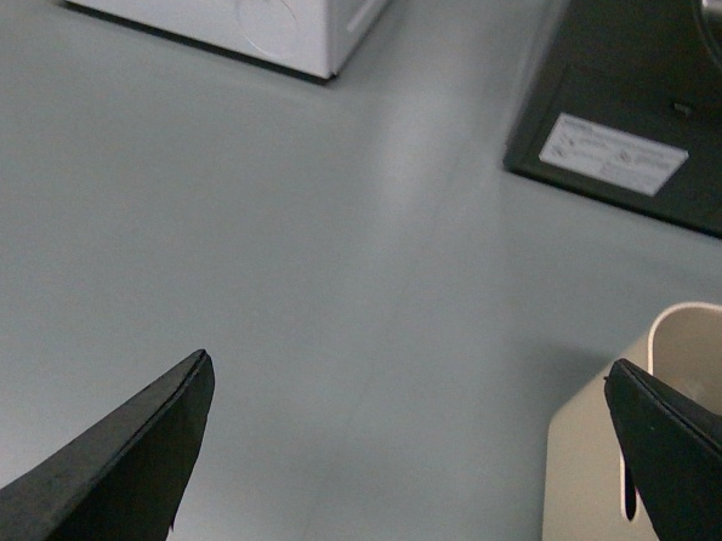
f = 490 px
pixel (629, 391) distance to camera (metres): 0.093
pixel (160, 422) distance to camera (metres): 0.078
pixel (158, 531) ↔ pixel (642, 466) distance (metres): 0.087
pixel (136, 517) depth estimate (metres): 0.073
true distance pixel (160, 422) to pixel (648, 461) (metres): 0.086
pixel (642, 466) depth (metres): 0.088
